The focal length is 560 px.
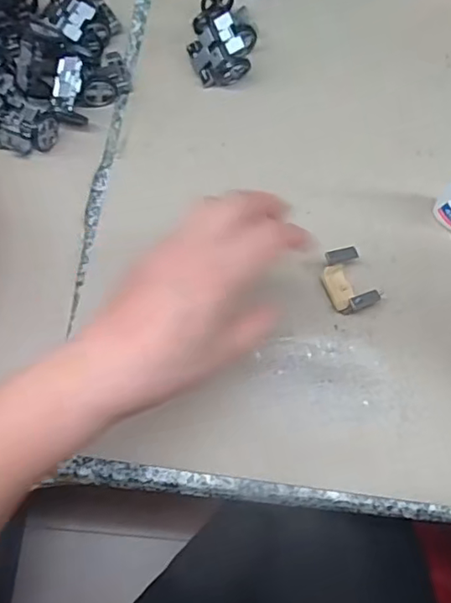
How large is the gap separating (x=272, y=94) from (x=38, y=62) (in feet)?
0.569

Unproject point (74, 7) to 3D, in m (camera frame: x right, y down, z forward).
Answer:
(-0.109, -0.214, 0.422)

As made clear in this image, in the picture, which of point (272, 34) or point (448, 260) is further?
point (272, 34)

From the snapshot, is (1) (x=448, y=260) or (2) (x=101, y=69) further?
(2) (x=101, y=69)

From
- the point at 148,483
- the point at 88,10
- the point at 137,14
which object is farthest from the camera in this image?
the point at 137,14

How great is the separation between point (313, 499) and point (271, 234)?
16.6 cm

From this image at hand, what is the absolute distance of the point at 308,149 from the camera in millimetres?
423

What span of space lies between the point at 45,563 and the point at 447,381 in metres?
0.946

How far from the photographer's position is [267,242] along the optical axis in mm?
278

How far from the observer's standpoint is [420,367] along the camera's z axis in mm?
357

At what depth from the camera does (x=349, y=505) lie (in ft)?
1.088

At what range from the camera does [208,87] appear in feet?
1.442

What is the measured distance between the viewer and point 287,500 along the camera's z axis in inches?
13.16

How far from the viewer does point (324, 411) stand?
1.153ft

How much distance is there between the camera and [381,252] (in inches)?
15.34

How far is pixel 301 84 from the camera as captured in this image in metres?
0.439

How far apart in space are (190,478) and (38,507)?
2.719ft

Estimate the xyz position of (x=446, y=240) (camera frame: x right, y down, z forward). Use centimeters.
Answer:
(15.8, -4.3, 38.8)

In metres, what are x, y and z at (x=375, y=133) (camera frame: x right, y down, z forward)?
(0.116, -0.128, 0.424)

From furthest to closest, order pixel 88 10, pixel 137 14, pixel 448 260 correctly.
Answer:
pixel 137 14 → pixel 88 10 → pixel 448 260

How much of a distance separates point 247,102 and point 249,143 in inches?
1.38

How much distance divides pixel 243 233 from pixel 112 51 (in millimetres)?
263
